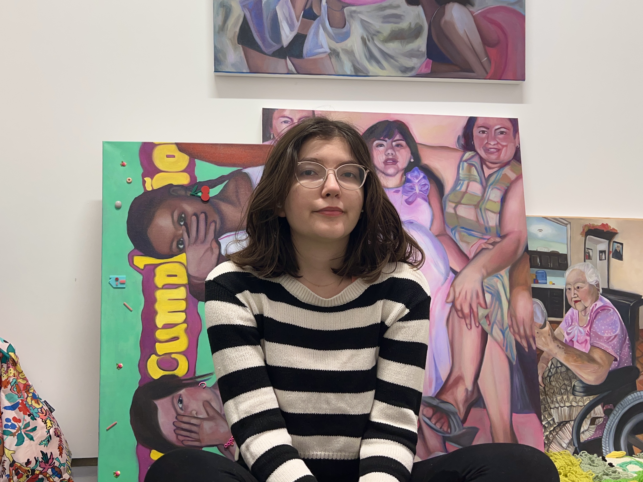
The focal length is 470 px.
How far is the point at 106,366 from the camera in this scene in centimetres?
142

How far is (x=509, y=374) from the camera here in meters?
1.52

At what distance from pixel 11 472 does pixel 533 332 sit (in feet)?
5.20

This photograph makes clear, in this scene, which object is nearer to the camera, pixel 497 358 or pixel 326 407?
pixel 326 407

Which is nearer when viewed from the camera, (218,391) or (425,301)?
(425,301)

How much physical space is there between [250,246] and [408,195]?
2.20ft

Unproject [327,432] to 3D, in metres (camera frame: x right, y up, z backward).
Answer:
(0.01, -0.41, -1.01)

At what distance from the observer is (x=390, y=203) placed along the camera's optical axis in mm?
1143

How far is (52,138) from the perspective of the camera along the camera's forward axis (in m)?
1.52

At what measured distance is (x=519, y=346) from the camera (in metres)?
1.54

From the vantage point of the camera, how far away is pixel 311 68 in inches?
60.9

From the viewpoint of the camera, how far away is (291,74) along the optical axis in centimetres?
155

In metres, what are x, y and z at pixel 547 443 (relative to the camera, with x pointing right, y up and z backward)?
(0.74, -0.66, -1.54)

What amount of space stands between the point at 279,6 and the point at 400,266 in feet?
3.22

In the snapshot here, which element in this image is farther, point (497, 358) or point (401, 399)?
point (497, 358)

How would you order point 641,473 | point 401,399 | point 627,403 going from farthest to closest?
point 627,403
point 641,473
point 401,399

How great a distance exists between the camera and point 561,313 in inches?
63.5

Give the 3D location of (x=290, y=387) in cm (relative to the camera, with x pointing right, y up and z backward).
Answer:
(-7, -32, -102)

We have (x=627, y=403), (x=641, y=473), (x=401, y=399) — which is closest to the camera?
(x=401, y=399)

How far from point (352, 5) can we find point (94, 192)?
1.05 metres

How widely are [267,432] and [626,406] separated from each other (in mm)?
1343

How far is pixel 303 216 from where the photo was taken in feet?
3.36

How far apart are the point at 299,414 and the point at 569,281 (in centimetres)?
112
